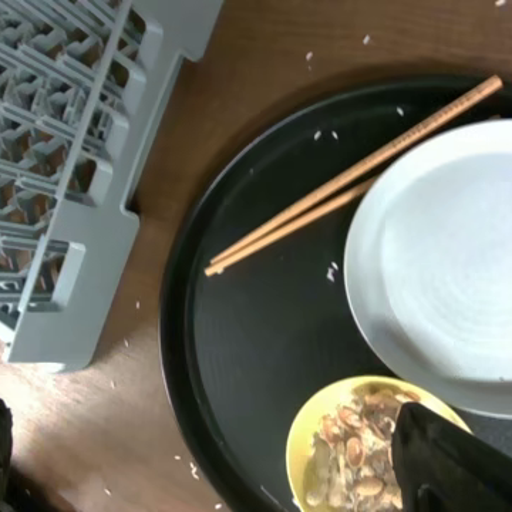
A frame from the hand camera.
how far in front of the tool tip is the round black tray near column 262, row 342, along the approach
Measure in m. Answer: 0.242
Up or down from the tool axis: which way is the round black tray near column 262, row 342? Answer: down
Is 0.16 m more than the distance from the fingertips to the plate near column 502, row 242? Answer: No.
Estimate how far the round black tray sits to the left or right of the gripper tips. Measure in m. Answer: right: 0.050
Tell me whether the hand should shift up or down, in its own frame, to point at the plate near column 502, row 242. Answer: down
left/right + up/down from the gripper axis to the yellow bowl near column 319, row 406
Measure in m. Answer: right: 0.082, down: 0.158
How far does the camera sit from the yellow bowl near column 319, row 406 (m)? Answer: 0.321
